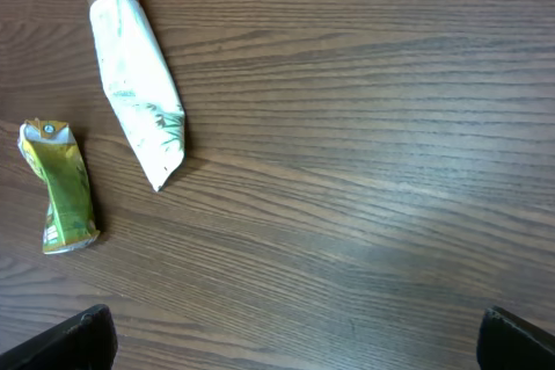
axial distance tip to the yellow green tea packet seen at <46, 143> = 29 centimeters
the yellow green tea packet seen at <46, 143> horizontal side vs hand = left
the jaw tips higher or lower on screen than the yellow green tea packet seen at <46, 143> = lower
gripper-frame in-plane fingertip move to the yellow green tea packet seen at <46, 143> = 25 centimeters to the left, then 4 centimeters down
